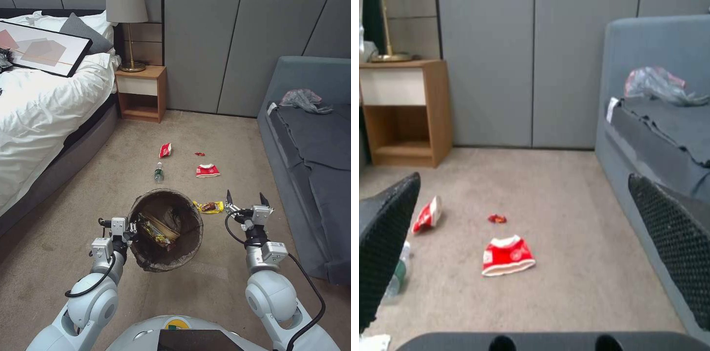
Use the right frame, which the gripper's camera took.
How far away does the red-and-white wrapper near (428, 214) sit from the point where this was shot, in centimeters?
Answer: It's about 90.4 cm away.
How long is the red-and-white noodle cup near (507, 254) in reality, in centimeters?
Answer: close to 15.6 cm
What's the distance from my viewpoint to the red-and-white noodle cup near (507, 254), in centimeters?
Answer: It's 75.4 cm away.
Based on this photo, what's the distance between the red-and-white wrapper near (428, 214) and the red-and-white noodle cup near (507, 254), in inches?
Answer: 13.6 in
